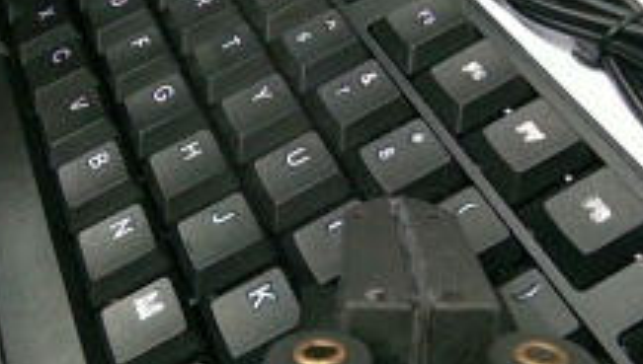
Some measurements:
the point at (x=466, y=264)-the point at (x=241, y=113) closer to camera ... The point at (x=466, y=264)
the point at (x=200, y=288)-the point at (x=241, y=90) closer to camera ... The point at (x=200, y=288)
the point at (x=128, y=193)-the point at (x=111, y=66) closer to camera ... The point at (x=128, y=193)
the point at (x=306, y=116) camera range ... 14 centimetres
the point at (x=128, y=193) to the point at (x=241, y=113) dist ... 3 centimetres
